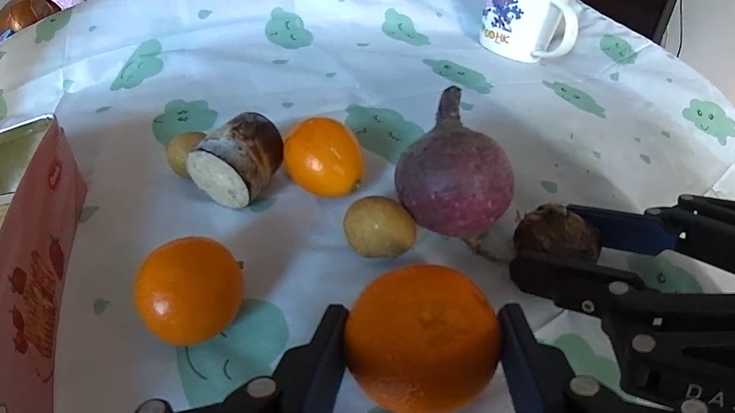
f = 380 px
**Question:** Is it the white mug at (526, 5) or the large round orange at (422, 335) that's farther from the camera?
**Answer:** the white mug

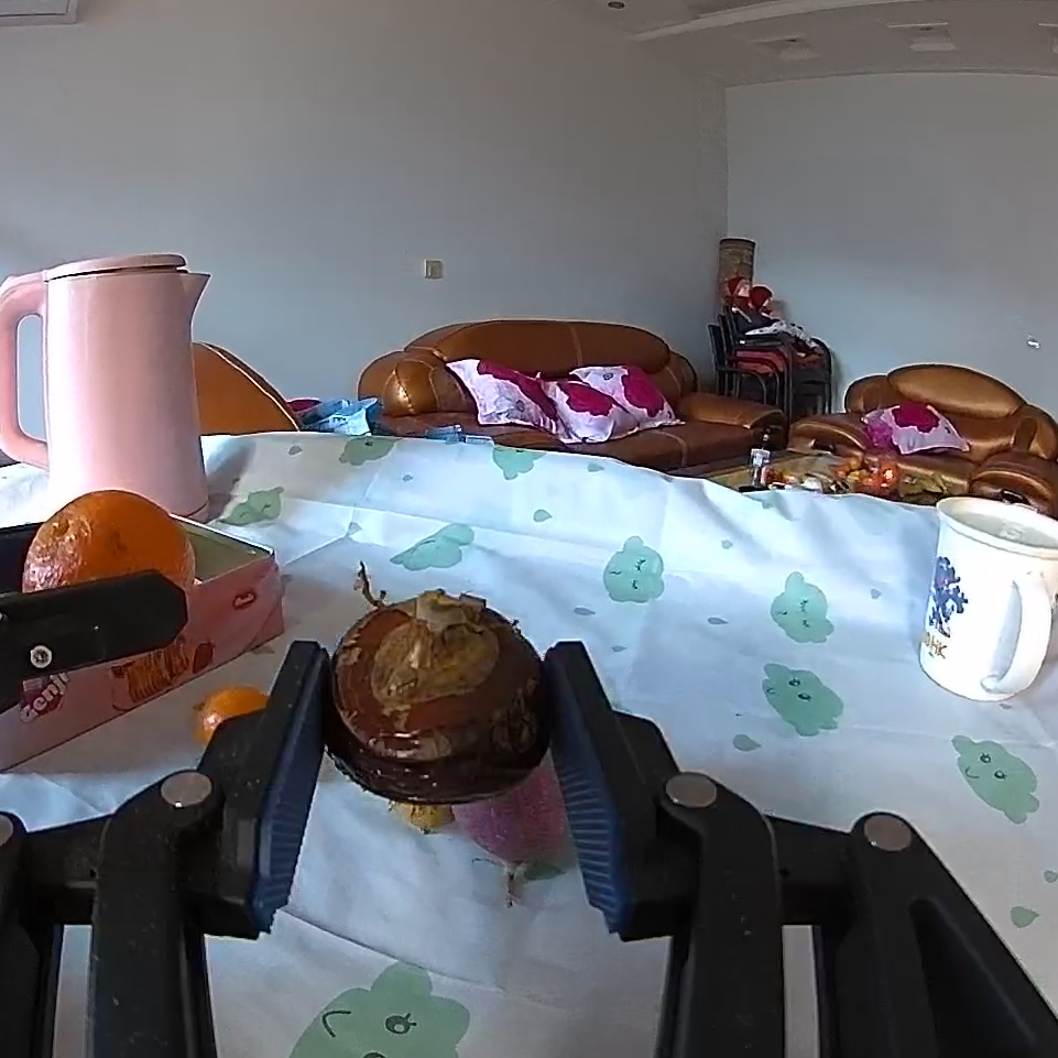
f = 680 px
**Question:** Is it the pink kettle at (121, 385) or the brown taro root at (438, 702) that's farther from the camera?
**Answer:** the pink kettle

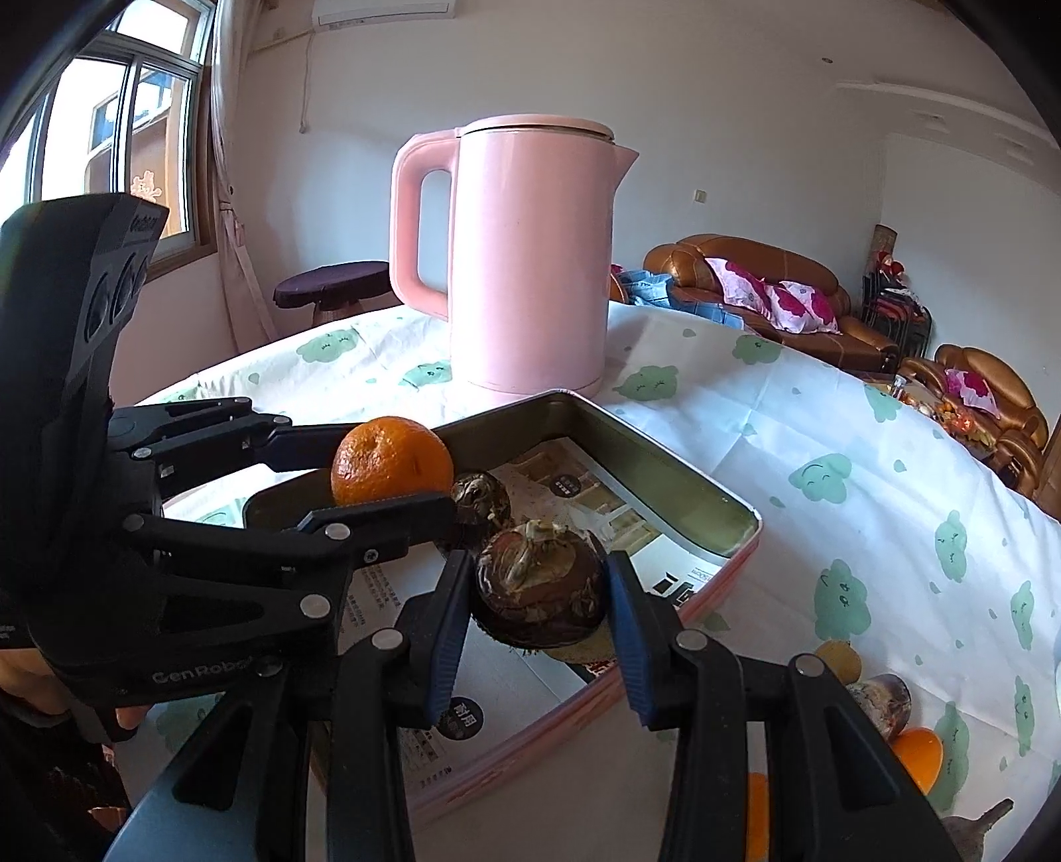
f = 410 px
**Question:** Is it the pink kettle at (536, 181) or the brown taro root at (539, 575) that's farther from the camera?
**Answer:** the pink kettle

